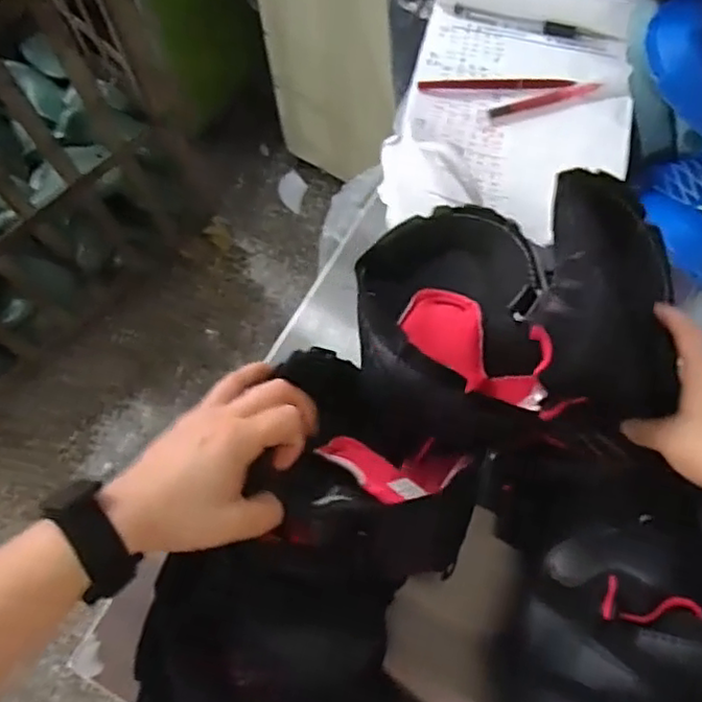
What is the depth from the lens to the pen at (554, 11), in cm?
63.3
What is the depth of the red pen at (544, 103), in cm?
60.1
